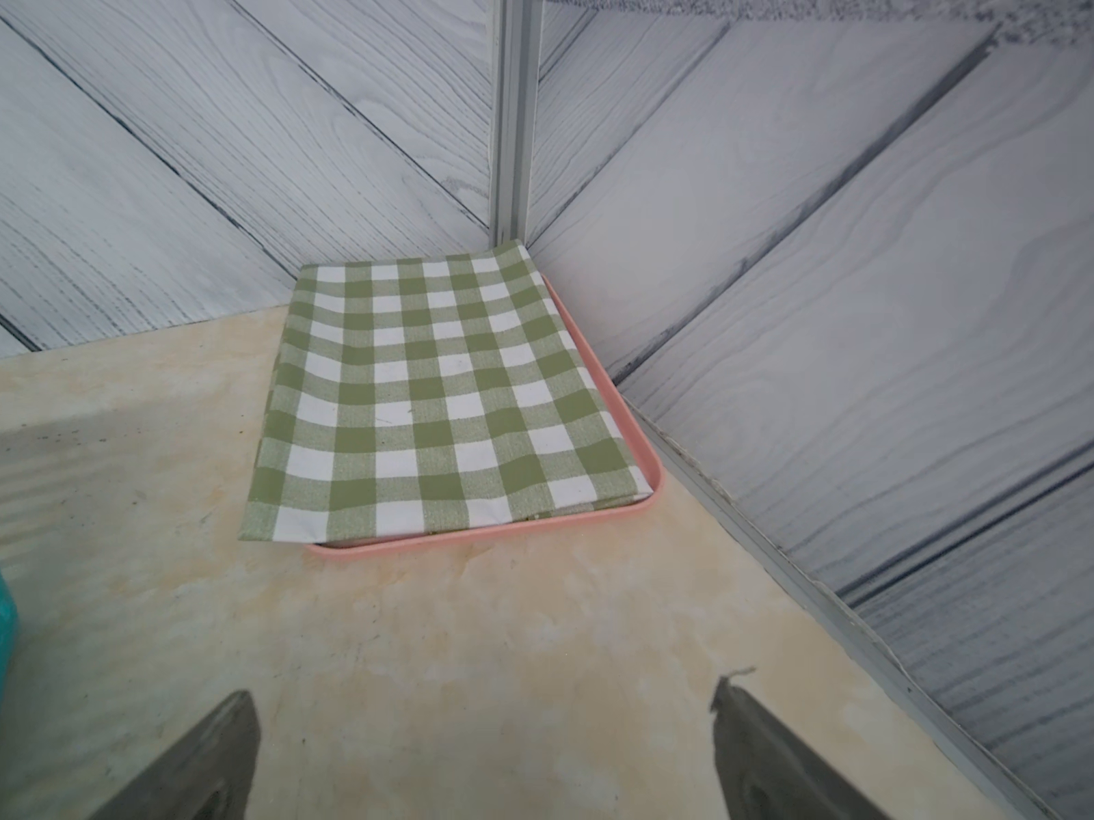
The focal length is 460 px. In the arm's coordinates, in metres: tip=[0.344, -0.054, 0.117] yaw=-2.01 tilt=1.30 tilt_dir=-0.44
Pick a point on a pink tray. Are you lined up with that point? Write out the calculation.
Pink tray: pixel (652, 476)
Where the gripper would land if lowered straight down: (485, 818)
Offset right in the image ≈ 0.097 m
Offset up in the image ≈ 0.152 m
Image right, in the arm's axes = (cos(yaw), sin(yaw)) = (cos(-2.01), sin(-2.01)) = (-0.425, -0.905)
Image up, in the arm's axes = (-sin(yaw), cos(yaw)) = (0.905, -0.425)
Move = offset right · image right + offset up · image up = 0.097 · (-0.425, -0.905) + 0.152 · (0.905, -0.425) = (0.096, -0.152) m
Target = tip + move = (0.344, -0.054) + (0.096, -0.152) = (0.440, -0.206) m
Distance to move = √(0.096² + (-0.152)²) = 0.180 m
Lined up (within 0.02 m)? 0.180 ≥ 0.02, so no
